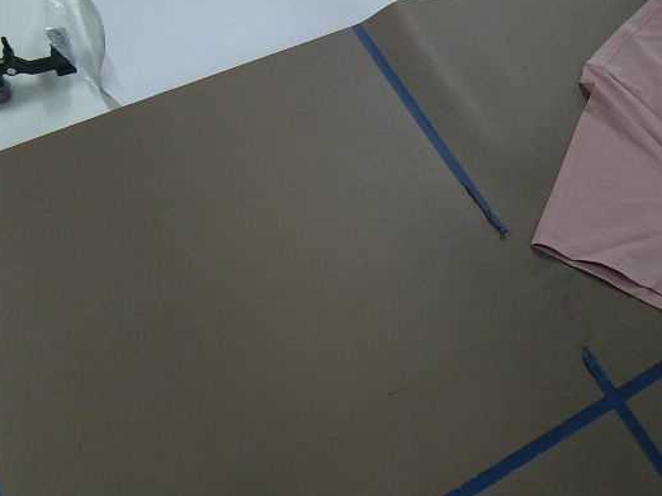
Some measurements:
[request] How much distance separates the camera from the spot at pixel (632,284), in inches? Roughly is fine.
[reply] The spot at pixel (632,284) sits about 18 inches away.
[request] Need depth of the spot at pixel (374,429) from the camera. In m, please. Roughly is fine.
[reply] The depth is 0.41 meters.
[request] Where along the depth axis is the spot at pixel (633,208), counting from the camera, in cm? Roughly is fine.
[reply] I'd say 49 centimeters.
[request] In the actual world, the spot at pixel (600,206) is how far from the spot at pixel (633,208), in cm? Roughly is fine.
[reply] Straight line: 3 centimeters.
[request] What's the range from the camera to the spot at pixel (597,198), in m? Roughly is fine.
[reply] It's about 0.49 meters away.
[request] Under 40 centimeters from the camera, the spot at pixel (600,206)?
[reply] no
